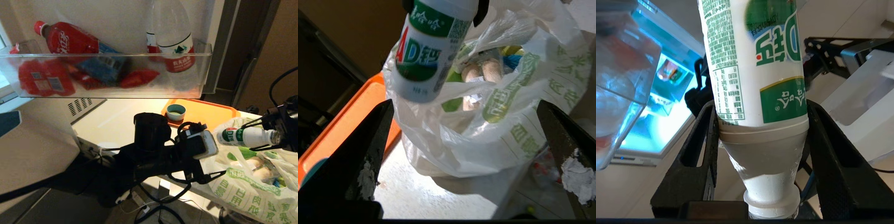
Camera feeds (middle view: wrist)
Judging by eye, the spot at pixel [360, 164] is 0.079 m from the camera.
The camera is separated from the spot at pixel [393, 163] by 0.510 m.
The direct distance between the spot at pixel [447, 199] and the spot at pixel [557, 135] works out to 0.333 m.
The nearer to the camera, of the bag seen at [498, 130] and the spot at pixel [592, 150], is the spot at pixel [592, 150].
The depth of the spot at pixel [447, 199] is 0.392 m.
The nearer to the camera, of the spot at pixel [552, 110] and the spot at pixel [408, 131], is the spot at pixel [552, 110].
The estimated depth of the spot at pixel [557, 135] from the camera is 0.104 m.
The real-world distance between the bag seen at [498, 130] and the spot at pixel [592, 150] is approximately 0.202 m.
